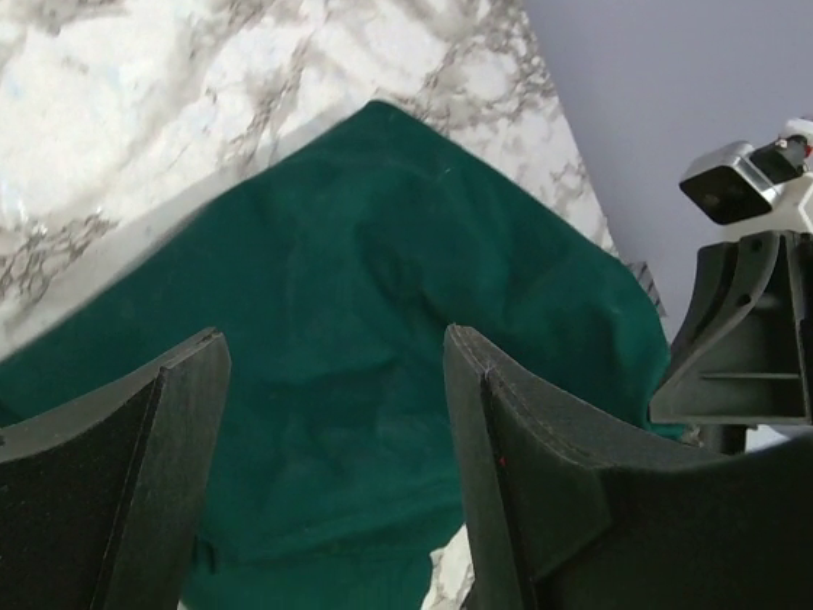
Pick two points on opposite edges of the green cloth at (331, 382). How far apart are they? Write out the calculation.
Real size ≈ 25.9 cm
Edge pixels: (199, 215), (451, 534)
Size in pixels = √((451 − 199)² + (534 − 215)²) = 407 px
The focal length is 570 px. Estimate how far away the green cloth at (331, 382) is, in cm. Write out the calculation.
Distance from the camera = focal length × real size / size in pixels = 570 × 25.9 / 407 = 36.3 cm
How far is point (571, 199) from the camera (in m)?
0.672
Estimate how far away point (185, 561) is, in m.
0.111
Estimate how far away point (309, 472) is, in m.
0.298
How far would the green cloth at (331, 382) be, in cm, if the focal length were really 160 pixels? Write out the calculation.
Distance from the camera = focal length × real size / size in pixels = 160 × 25.9 / 407 = 10.2 cm
